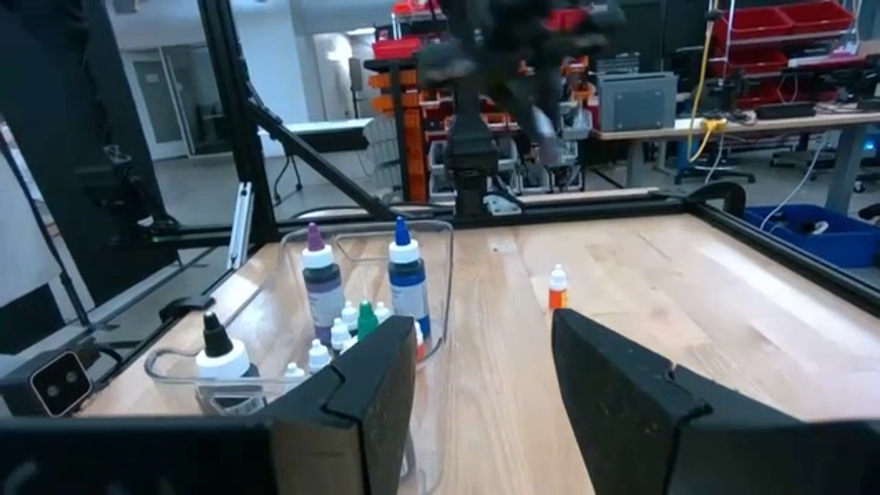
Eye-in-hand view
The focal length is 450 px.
Along the tool axis, the small orange bottle @ (557, 275) sits beyond the tool tip by 0.34 m.
Measured against the claw, the small orange bottle @ (557, 275) lies right.
